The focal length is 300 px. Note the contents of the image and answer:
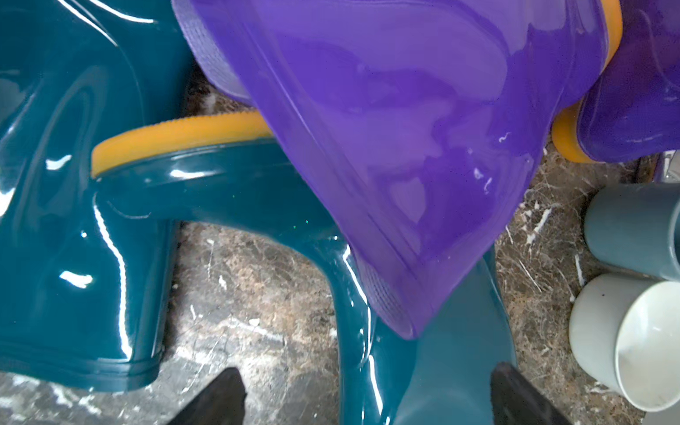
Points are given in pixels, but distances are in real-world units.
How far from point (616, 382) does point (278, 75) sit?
0.339m

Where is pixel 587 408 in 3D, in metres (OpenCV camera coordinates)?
(0.259, 0.191, 0.285)

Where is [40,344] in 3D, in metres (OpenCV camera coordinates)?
(-0.169, 0.070, 0.184)

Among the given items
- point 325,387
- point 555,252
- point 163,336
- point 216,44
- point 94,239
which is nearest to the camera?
point 216,44

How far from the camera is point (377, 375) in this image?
0.604ft

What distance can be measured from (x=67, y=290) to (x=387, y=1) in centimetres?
22.3

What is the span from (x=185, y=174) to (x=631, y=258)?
13.18 inches

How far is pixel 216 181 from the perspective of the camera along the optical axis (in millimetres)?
132

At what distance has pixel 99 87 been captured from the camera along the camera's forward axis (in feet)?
0.558

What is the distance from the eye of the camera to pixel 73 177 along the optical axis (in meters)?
0.174

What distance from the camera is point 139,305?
0.622ft

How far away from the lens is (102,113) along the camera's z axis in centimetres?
17.2

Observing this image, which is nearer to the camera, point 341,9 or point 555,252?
point 341,9

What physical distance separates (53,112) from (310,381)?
8.83 inches

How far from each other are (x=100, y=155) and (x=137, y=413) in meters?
0.179

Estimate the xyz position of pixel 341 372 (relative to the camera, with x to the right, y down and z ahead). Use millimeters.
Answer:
(2, 100, 197)

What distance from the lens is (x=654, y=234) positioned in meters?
0.209

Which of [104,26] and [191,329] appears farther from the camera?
[191,329]

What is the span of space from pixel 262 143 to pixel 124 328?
0.147 meters

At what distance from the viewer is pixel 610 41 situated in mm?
201

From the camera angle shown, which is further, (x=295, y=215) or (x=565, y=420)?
(x=295, y=215)

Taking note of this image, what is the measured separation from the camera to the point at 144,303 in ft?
0.624

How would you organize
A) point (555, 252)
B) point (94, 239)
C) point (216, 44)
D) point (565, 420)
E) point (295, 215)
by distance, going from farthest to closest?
point (555, 252)
point (94, 239)
point (295, 215)
point (216, 44)
point (565, 420)
